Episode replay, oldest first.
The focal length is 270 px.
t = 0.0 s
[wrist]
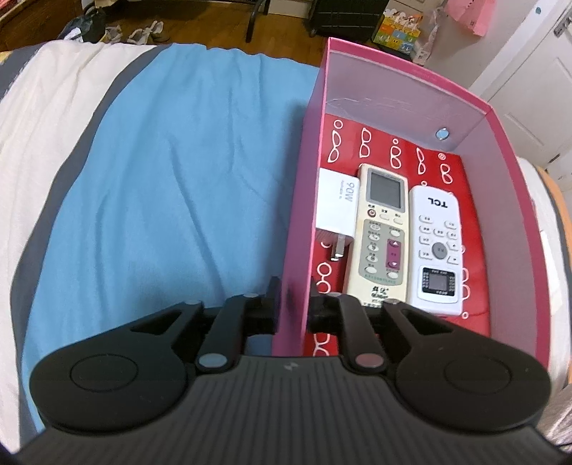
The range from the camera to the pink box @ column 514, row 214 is 19 cm.
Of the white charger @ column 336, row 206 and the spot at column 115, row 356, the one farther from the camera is the white charger @ column 336, row 206.
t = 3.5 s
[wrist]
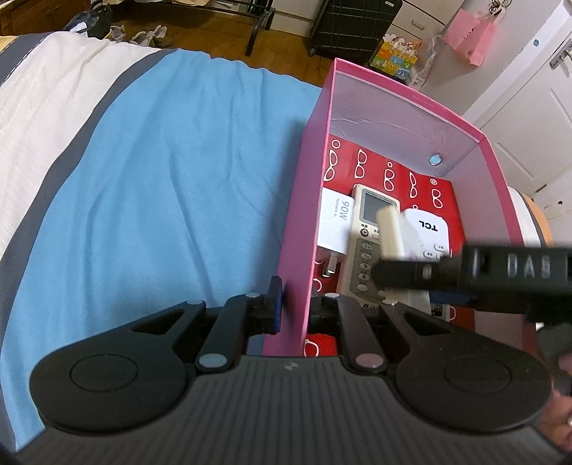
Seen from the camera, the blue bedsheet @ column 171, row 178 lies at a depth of 23 cm.
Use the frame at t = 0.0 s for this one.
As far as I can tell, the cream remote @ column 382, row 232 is 21 cm from the camera.
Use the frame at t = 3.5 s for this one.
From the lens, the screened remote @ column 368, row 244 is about 21 cm away.
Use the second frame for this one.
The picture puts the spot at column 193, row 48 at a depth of 97 cm.
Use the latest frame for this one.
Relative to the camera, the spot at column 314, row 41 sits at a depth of 115 cm.
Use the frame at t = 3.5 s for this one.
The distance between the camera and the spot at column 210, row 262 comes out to 21 cm.
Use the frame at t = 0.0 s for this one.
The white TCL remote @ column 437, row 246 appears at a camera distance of 22 cm.
